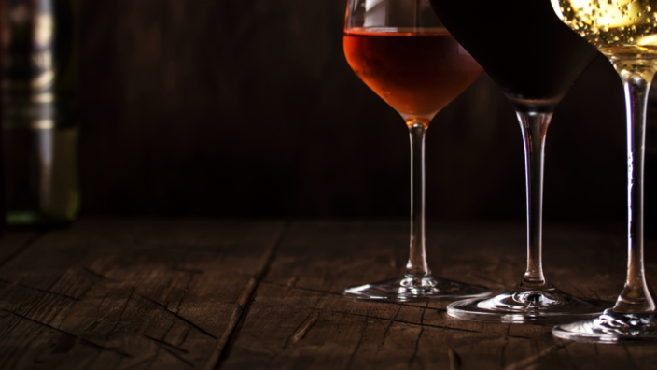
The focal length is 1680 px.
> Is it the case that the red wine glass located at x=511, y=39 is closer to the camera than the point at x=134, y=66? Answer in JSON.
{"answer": true}
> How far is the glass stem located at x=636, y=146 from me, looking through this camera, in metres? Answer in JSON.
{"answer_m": 0.732}
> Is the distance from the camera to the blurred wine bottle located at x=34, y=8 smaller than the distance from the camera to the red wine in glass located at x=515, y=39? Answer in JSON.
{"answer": false}
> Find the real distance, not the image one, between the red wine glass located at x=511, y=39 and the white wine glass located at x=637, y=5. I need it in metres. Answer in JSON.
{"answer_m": 0.085}
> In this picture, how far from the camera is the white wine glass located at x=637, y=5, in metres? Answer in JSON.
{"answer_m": 0.720}
